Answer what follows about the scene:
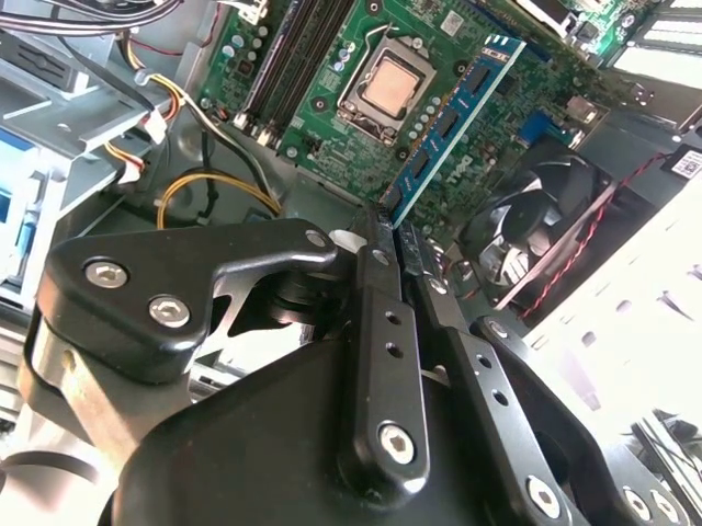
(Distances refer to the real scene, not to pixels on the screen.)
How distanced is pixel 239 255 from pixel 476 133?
286 millimetres

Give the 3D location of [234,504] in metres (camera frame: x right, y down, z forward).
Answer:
(-0.015, 0.031, 0.055)

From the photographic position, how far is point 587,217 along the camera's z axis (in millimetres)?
215

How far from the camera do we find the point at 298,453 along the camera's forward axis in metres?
0.07

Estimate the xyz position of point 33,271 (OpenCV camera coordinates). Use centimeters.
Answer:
(-16.6, 0.6, 22.5)

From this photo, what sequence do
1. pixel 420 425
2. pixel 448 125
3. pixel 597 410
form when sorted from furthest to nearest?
pixel 597 410
pixel 448 125
pixel 420 425

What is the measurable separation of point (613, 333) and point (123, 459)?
0.49 meters

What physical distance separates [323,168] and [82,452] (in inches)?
14.36

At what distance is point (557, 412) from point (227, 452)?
0.07 m

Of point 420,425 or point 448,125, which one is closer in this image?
point 420,425

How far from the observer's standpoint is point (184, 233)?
0.308 feet

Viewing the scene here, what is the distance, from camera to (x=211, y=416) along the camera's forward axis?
65 millimetres

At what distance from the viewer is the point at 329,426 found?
0.238ft

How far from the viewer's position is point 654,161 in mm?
216

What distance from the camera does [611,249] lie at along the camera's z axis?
21.3 cm

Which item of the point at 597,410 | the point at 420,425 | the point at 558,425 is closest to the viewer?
the point at 420,425

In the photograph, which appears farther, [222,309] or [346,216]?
[346,216]

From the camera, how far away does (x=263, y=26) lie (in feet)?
0.94

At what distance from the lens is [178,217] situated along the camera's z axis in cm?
37.9

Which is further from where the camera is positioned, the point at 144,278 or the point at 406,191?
the point at 406,191

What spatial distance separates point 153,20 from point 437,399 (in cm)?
27.0

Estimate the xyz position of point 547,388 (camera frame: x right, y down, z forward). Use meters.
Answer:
(0.047, 0.031, 0.102)

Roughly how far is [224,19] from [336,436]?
0.31 m
